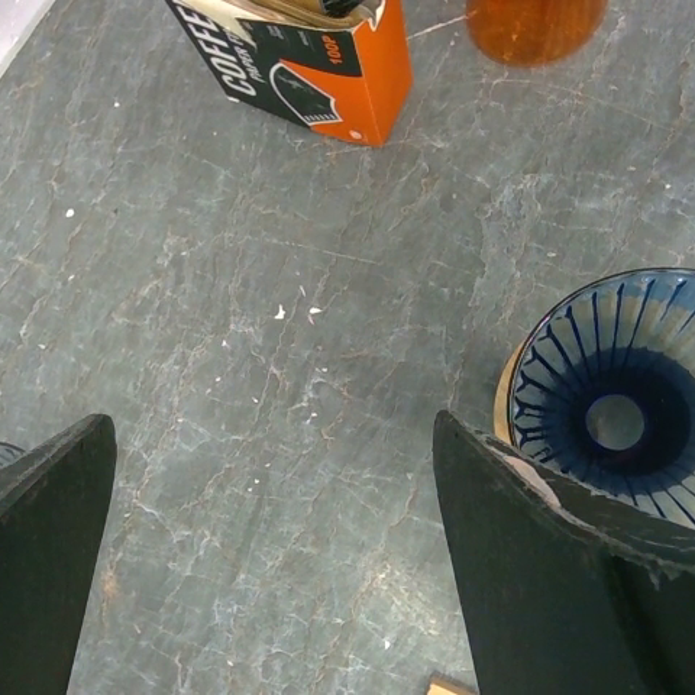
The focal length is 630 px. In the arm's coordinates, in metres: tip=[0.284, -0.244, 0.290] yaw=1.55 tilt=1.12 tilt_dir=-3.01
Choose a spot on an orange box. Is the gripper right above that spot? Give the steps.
Orange box: at (326, 78)
Going straight down, the gripper lands at: (401, 461)
Gap right in the image ≈ -0.024 m
Gap up in the image ≈ 0.225 m
Image right, in the arm's axes = (cos(yaw), sin(yaw)) = (cos(1.55), sin(1.55)) = (0.021, 1.000)
Image up, in the arm's axes = (-sin(yaw), cos(yaw)) = (-1.000, 0.021)
Move = gap right * image right + gap up * image up = -0.024 * (0.021, 1.000) + 0.225 * (-1.000, 0.021) = (-0.226, -0.019) m
Goal = tip + move = (0.284, -0.244) + (-0.226, -0.019) = (0.058, -0.263) m
Length of the move = sqrt((-0.226)^2 + (-0.019)^2) = 0.227 m
Lined up (within 0.02 m)? 0.227 >= 0.02, so no
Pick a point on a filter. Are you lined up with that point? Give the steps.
Filter: at (676, 391)
Going straight down, the gripper lands at: (401, 461)
Gap right in the image ≈ 0.124 m
Gap up in the image ≈ 0.020 m
Image right, in the arm's axes = (cos(yaw), sin(yaw)) = (cos(1.55), sin(1.55)) = (0.021, 1.000)
Image up, in the arm's axes = (-sin(yaw), cos(yaw)) = (-1.000, 0.021)
Move = gap right * image right + gap up * image up = 0.124 * (0.021, 1.000) + 0.020 * (-1.000, 0.021) = (-0.017, 0.124) m
Goal = tip + move = (0.284, -0.244) + (-0.017, 0.124) = (0.267, -0.120) m
Length of the move = sqrt((-0.017)^2 + 0.124^2) = 0.125 m
Lined up (within 0.02 m)? 0.125 >= 0.02, so no
